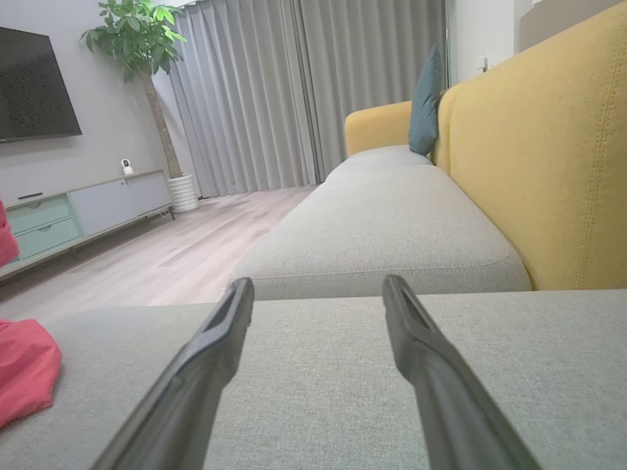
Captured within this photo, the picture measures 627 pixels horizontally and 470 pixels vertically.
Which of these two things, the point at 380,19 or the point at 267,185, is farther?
the point at 267,185

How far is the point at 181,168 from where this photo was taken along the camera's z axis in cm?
379.8

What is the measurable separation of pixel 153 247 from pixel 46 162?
104.4 cm

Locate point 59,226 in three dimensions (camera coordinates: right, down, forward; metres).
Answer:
(-1.649, -0.058, 2.069)

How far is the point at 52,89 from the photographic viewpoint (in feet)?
7.807

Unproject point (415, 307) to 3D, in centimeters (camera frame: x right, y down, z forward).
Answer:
(2.9, 2.1, 9.1)

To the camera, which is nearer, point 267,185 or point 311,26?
point 311,26

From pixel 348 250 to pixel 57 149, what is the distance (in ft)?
9.342

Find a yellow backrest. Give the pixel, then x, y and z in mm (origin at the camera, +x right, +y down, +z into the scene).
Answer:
[601, 163], at (351, -88, 388)

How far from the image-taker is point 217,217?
9.721 feet

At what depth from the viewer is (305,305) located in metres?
0.395

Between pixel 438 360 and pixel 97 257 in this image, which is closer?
pixel 438 360

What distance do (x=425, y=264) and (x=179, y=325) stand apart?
0.383 m

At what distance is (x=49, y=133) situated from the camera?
2.331 meters

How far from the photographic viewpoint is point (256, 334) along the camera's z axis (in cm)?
33.8

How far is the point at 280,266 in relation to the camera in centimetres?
60.9

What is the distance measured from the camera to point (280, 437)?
20.3cm

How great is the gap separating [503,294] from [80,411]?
1.453 feet

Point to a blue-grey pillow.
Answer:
(424, 97)
